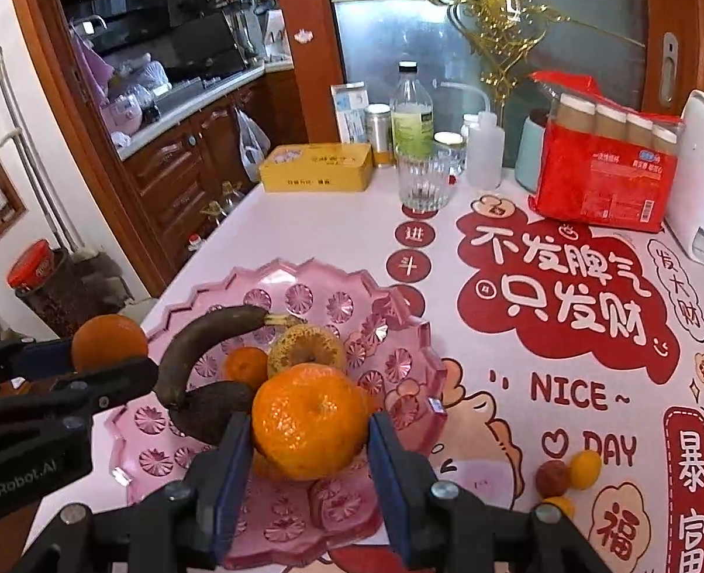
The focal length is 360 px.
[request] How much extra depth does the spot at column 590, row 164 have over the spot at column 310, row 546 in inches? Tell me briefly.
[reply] Around 9.9 inches deeper.
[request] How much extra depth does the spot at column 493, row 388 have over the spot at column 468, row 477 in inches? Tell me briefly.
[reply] Around 2.3 inches deeper.
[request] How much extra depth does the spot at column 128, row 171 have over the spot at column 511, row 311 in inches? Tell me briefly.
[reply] Around 26.9 inches deeper.
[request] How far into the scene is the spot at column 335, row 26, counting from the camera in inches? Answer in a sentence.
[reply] It's 21.6 inches away.
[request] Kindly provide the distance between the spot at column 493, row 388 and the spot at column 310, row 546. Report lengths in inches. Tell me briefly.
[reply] Estimated: 8.7 inches.
